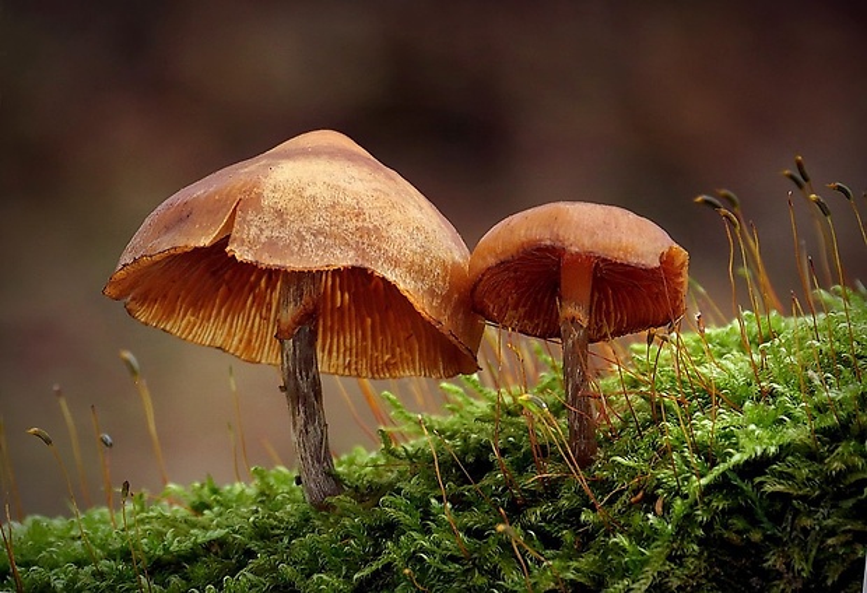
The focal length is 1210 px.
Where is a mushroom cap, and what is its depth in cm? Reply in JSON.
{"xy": [308, 231], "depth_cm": 9.4}
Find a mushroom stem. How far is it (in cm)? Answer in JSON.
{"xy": [305, 383], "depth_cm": 10.9}
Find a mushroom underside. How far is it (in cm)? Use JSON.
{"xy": [252, 313], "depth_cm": 12.3}
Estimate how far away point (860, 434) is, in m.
0.09
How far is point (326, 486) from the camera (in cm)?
10.9
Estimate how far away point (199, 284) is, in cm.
11.8
